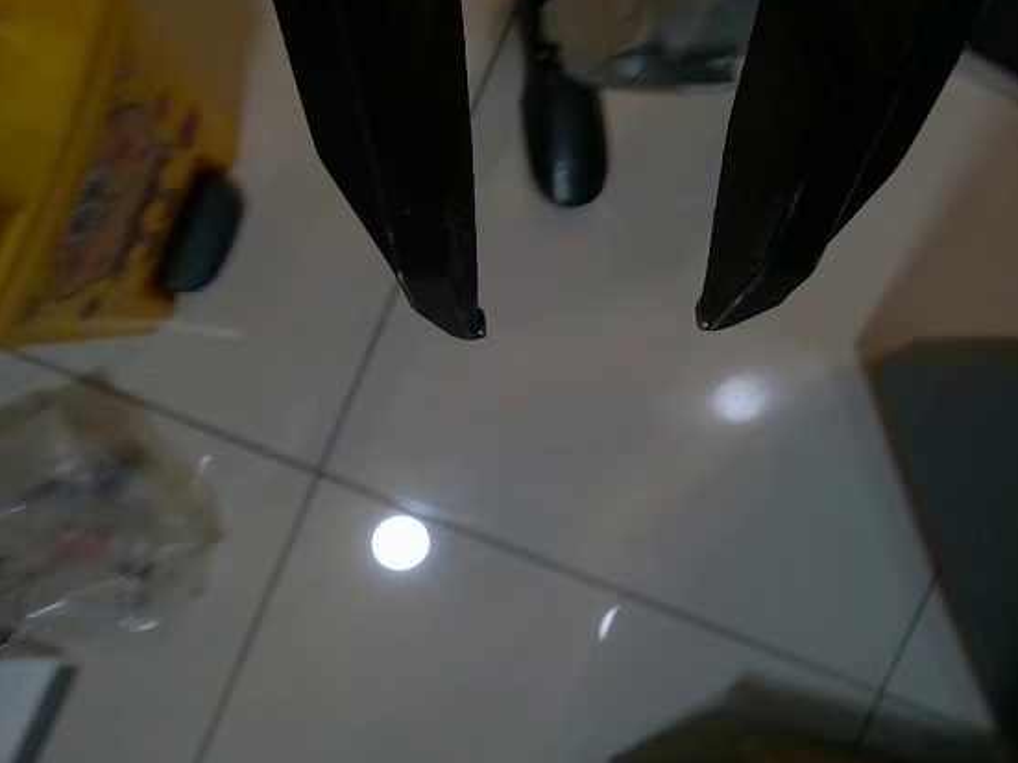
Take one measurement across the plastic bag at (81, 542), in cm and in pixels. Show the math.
True size ≈ 20.9 cm
Edge pixels: (81, 387), (81, 641)
Size in the image = 641 - 387 = 254 px
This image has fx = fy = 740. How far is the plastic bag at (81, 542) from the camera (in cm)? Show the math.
Distance = focal length * true size / size in the image = 740 * 20.9 / 254 = 60.9 cm
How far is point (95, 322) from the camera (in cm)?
45.7
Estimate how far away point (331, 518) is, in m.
0.643
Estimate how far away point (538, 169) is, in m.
0.597
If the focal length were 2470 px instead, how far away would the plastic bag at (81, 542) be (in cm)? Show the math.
Distance = focal length * true size / size in the image = 2470 * 20.9 / 254 = 203.2 cm
